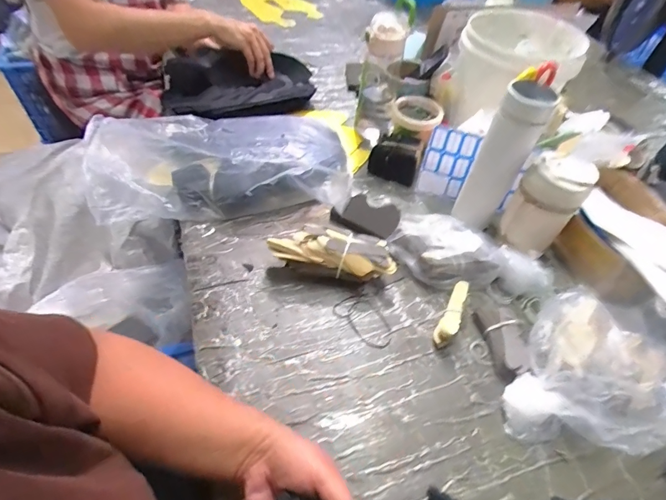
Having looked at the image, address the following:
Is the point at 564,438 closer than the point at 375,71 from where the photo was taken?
Yes

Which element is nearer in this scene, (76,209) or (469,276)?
(469,276)

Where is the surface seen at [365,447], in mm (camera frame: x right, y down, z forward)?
(35, 211, 415)

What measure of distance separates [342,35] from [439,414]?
39.39 inches

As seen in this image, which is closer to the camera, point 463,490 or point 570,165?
point 463,490

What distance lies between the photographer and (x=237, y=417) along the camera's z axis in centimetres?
35.2

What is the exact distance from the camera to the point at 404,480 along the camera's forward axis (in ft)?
1.303

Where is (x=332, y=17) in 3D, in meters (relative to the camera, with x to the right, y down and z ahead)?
(-0.002, -0.660, 1.100)

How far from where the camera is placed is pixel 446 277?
1.794ft

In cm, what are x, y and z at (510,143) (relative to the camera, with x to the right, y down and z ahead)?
(23.7, -14.2, 51.9)

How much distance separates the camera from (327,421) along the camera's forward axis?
0.429 m

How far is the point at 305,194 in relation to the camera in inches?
24.86

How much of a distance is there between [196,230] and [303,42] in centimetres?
70.7

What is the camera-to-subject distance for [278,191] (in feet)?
1.989

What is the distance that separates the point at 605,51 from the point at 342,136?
34.03 inches

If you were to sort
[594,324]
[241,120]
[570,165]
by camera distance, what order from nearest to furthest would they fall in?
1. [594,324]
2. [570,165]
3. [241,120]

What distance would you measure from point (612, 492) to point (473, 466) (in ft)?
0.474

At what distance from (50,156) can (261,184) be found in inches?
21.76

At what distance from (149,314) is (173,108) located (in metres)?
0.395

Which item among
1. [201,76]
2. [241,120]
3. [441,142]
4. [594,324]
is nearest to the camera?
[594,324]

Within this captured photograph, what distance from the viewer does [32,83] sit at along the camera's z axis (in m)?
1.199

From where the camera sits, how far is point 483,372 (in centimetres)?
48.1

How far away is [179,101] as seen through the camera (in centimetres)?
73.3
